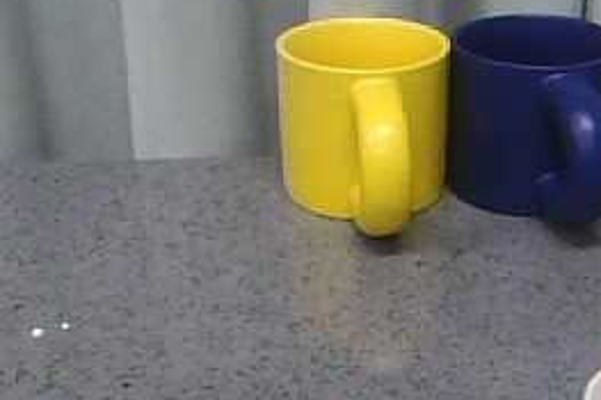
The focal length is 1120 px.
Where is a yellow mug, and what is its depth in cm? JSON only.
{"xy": [364, 81], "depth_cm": 53.2}
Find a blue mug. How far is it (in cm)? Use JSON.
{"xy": [531, 78], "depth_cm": 53.8}
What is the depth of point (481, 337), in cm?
48.0
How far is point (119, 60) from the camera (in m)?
0.633
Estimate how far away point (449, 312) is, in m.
0.497
